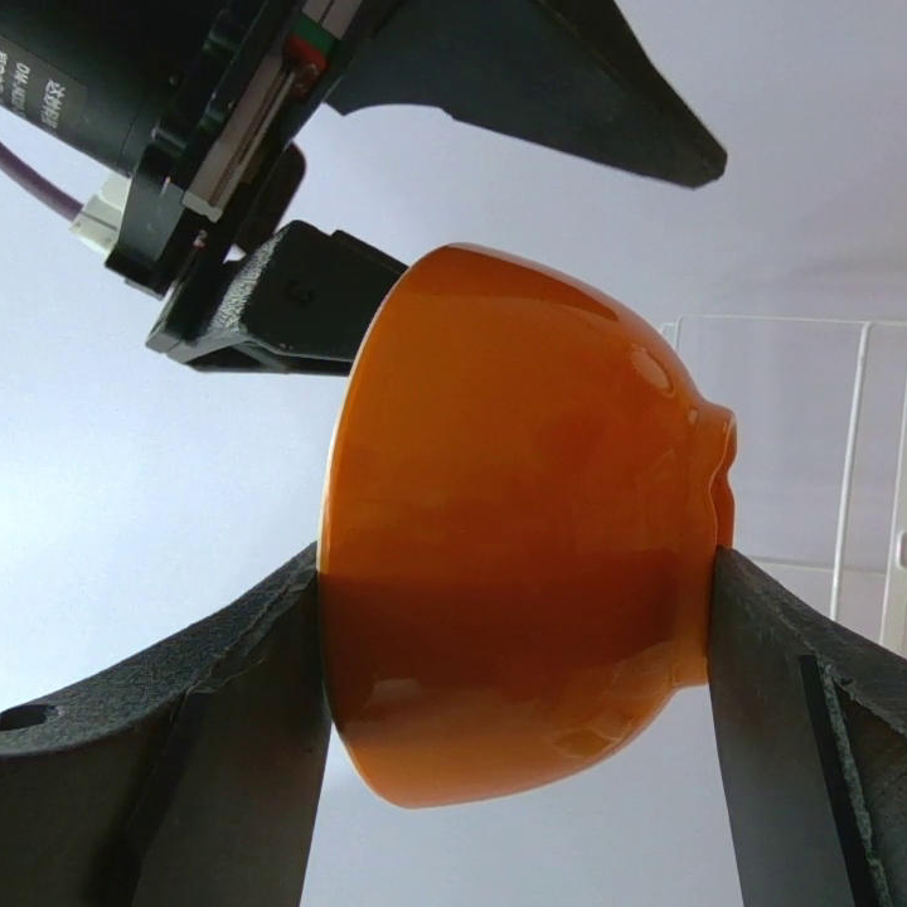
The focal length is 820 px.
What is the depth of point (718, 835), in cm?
72.1
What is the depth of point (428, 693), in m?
0.13
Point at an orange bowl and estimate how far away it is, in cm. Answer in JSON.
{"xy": [529, 518], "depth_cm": 12.8}
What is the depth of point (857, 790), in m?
0.08
